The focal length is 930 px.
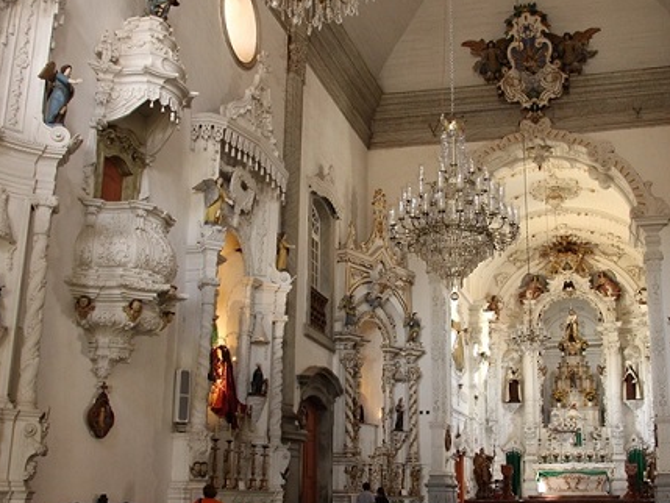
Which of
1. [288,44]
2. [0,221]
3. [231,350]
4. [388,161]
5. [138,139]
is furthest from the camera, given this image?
[388,161]

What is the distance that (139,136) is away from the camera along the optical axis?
10.0 metres

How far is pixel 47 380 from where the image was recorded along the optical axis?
833cm

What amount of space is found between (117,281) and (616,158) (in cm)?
1190

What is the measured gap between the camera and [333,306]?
55.6 ft

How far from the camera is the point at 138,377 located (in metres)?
9.75

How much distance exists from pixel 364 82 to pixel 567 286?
1345 cm

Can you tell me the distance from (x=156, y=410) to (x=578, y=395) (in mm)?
21796

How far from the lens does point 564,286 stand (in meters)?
29.2

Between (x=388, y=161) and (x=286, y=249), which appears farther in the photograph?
(x=388, y=161)

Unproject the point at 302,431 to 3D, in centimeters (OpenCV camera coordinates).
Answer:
(-49, 270, 1389)

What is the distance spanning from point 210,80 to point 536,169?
10.9 m

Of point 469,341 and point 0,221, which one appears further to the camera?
point 469,341

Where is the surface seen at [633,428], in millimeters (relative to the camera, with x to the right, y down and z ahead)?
(9409, 5599, 28676)

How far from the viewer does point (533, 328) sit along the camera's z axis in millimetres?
28447

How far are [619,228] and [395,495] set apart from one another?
40.6 feet

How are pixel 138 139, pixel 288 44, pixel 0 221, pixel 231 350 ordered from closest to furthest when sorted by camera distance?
pixel 0 221 < pixel 138 139 < pixel 231 350 < pixel 288 44

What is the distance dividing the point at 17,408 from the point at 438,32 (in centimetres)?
1364

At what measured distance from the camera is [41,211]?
26.3 ft

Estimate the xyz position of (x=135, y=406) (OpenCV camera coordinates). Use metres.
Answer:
(-2.05, 1.60, 9.65)

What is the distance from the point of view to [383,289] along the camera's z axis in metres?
17.5

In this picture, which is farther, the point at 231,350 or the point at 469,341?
the point at 469,341

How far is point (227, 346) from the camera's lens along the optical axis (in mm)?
12166
